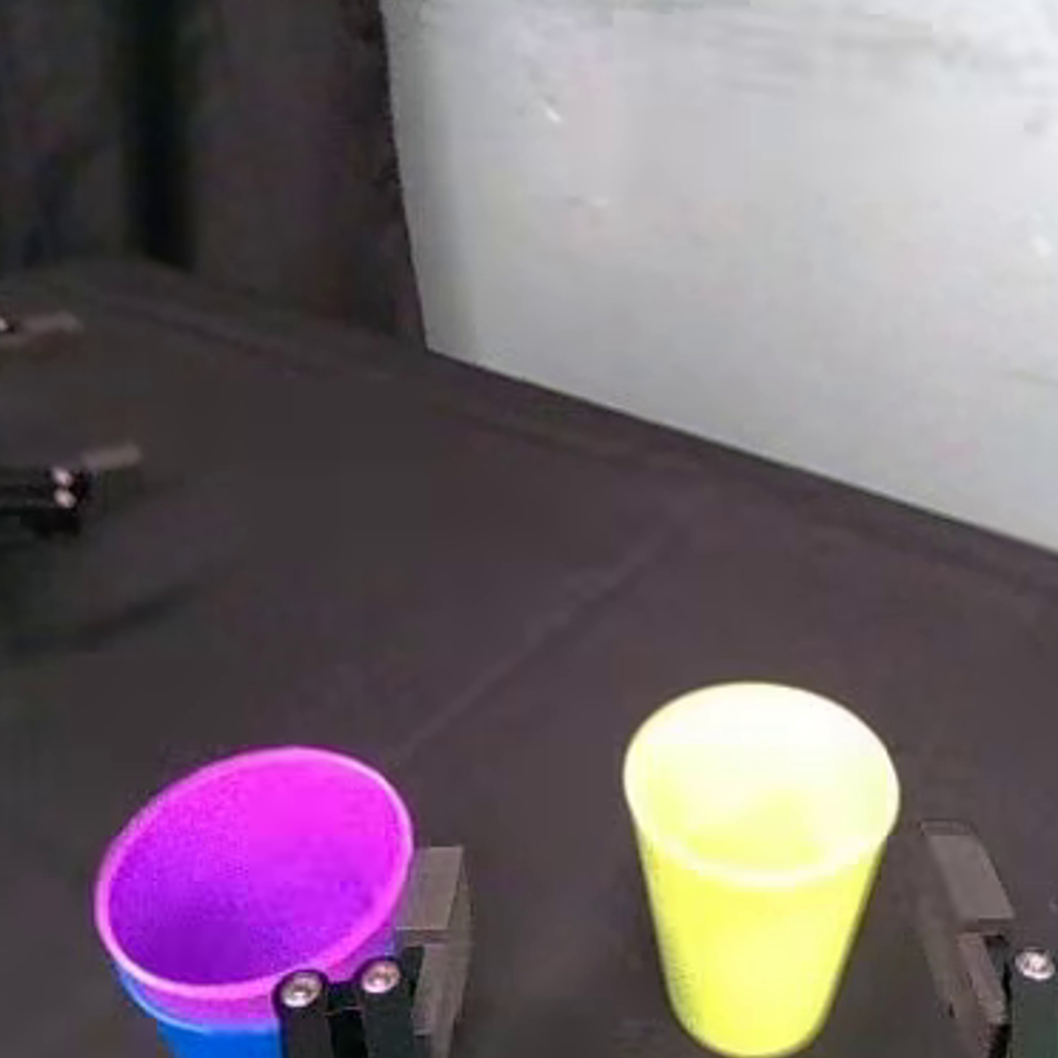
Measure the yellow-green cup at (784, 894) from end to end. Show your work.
Real size ≈ 9.4 cm
Edges: (740, 687), (815, 1035)
Apparent size = √((815 − 740)² + (1035 − 687)²) = 356 px
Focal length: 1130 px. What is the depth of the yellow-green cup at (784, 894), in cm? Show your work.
Distance from the camera = focal length × real size ÷ apparent size = 1130 × 9.4 ÷ 356 = 29.8 cm
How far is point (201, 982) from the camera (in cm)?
25.4
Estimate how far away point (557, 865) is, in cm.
34.8
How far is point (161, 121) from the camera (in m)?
0.85
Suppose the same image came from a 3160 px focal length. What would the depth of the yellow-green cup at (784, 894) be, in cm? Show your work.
Distance from the camera = focal length × real size ÷ apparent size = 3160 × 9.4 ÷ 356 = 83.4 cm
